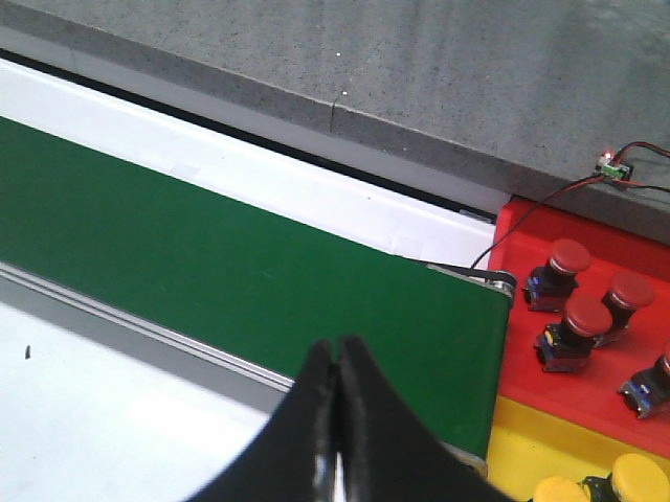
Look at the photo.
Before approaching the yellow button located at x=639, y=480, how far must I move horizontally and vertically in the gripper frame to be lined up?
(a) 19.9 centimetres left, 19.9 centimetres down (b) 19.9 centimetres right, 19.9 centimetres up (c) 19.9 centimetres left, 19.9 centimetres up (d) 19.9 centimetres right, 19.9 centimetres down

(d)

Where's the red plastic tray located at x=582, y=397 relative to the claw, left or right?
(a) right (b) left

(a)

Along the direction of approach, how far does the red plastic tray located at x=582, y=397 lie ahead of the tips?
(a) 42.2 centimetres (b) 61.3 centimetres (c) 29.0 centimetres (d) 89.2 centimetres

(c)

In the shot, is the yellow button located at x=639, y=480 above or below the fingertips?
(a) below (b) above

(a)

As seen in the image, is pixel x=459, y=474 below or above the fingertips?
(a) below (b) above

(a)

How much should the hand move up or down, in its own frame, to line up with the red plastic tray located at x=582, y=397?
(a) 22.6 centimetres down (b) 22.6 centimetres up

(a)

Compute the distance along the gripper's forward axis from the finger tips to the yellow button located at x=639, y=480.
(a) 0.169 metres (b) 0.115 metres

(a)

